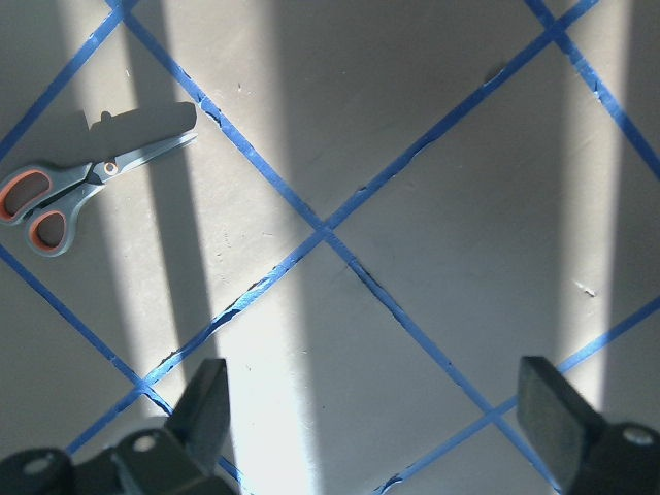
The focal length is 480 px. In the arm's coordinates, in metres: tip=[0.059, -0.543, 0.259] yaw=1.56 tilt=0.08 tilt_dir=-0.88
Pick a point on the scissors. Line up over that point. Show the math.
Scissors: pixel (46, 196)
Where the gripper would land: (377, 214)
Offset right in the picture: about -0.279 m
Offset up in the picture: about 0.021 m
Picture right, in the arm's axes = (cos(yaw), sin(yaw)) = (cos(1.56), sin(1.56)) = (0.011, 1.000)
Picture up, in the arm's axes = (-sin(yaw), cos(yaw)) = (-1.000, 0.011)
Move = offset right * picture right + offset up * picture up = -0.279 * (0.011, 1.000) + 0.021 * (-1.000, 0.011) = (-0.024, -0.279) m
New position = tip + move = (0.059, -0.543) + (-0.024, -0.279) = (0.035, -0.822) m
Distance to move = sqrt((-0.024)^2 + (-0.279)^2) = 0.280 m
Lined up before moving (within 0.02 m)? 0.280 >= 0.02, so no
